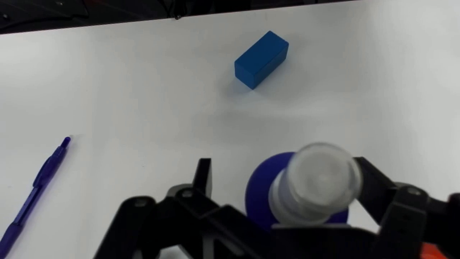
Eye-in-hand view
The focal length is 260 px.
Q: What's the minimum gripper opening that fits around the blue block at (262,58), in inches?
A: Approximately 1.5 inches
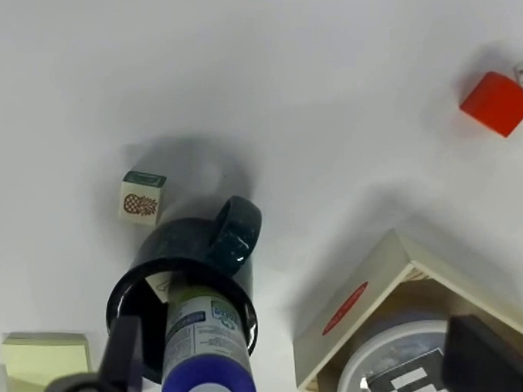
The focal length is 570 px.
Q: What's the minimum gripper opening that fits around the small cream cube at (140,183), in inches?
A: Approximately 1.2 inches
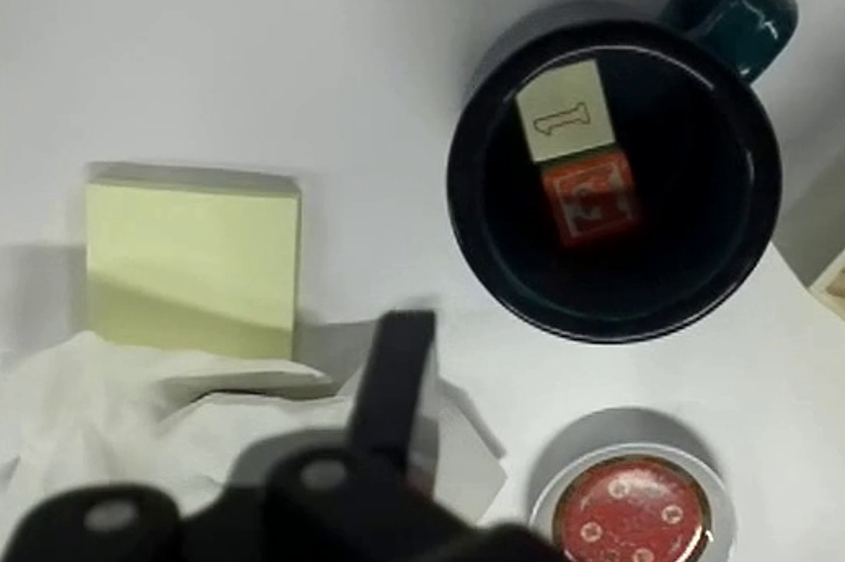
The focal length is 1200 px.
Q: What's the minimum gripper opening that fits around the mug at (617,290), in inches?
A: Approximately 4.0 inches
